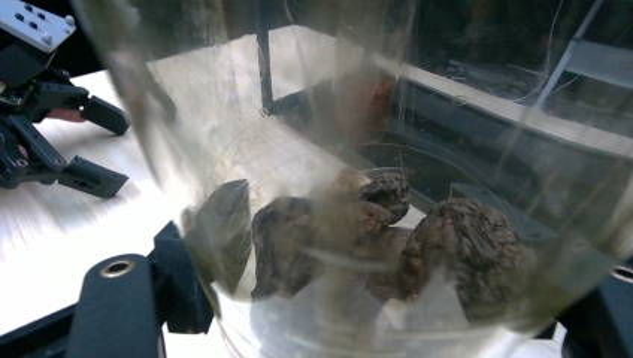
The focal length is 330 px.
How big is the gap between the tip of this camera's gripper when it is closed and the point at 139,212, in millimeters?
206

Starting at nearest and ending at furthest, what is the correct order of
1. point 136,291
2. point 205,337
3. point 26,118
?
point 136,291 → point 205,337 → point 26,118

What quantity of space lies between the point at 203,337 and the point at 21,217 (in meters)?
0.18

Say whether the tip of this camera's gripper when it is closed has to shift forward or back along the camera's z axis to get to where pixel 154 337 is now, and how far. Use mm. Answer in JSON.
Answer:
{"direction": "back", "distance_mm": 62}

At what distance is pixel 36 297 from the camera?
19.6cm

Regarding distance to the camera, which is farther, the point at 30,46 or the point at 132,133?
the point at 132,133

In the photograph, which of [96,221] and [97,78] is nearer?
[96,221]

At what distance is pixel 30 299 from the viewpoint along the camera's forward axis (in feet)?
0.64

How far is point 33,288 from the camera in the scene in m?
0.20

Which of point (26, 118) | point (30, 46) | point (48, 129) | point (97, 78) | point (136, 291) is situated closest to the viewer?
point (136, 291)

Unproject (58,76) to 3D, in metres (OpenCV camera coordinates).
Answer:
(-0.228, -0.091, 0.286)

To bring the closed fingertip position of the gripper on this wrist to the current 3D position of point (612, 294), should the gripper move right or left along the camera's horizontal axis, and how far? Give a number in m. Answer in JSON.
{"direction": "right", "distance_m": 0.045}

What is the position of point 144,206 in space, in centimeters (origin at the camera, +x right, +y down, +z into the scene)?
(-13.9, 2.3, 26.1)

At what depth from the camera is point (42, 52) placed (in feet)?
0.70

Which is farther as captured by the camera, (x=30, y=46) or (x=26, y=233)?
(x=26, y=233)

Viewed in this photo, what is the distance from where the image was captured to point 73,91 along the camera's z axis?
0.935ft

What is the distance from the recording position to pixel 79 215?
0.810 feet

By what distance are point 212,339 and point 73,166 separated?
0.16m

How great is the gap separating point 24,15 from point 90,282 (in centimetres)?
24.3

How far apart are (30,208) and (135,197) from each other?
0.07 metres

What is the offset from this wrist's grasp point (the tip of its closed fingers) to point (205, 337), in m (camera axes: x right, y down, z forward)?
(-0.072, 0.084, 0.071)

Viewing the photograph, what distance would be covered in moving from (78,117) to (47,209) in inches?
3.94

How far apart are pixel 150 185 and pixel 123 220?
0.04 metres

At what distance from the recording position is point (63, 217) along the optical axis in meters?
0.24

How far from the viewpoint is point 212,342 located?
18.2cm

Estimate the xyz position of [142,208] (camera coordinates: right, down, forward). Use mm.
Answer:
(-139, 24, 259)

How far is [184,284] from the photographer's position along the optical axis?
0.07 metres
